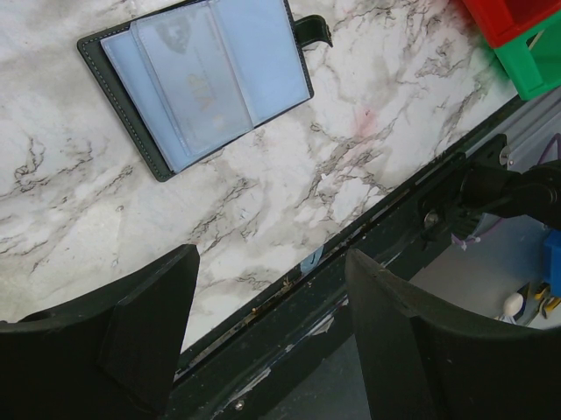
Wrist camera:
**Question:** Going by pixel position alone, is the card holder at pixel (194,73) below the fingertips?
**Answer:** No.

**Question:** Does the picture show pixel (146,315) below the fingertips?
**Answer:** Yes.

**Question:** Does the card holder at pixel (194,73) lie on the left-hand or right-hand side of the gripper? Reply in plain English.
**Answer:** To bring the tool in line with the card holder at pixel (194,73), nudge it left.

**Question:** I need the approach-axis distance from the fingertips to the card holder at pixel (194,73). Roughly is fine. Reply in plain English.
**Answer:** The fingertips would draw level with the card holder at pixel (194,73) after a forward move of 15 cm.

